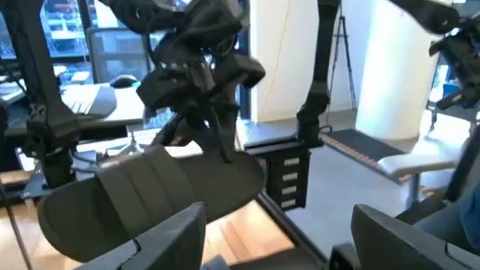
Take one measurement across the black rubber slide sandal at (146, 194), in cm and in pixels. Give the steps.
Physical size ≈ 24.9 cm
Endpoints: (42, 228), (256, 160)
Apparent size = √((256 − 42)² + (228 − 160)²) = 225 px
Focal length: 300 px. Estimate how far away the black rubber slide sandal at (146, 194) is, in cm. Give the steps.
Distance from the camera = focal length × physical size ÷ apparent size = 300 × 24.9 ÷ 225 = 33.2 cm
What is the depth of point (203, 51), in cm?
41.4
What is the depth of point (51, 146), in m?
0.566
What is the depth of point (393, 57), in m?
3.089
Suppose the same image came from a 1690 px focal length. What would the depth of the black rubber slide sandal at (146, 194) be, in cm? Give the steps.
Distance from the camera = focal length × physical size ÷ apparent size = 1690 × 24.9 ÷ 225 = 187.0 cm
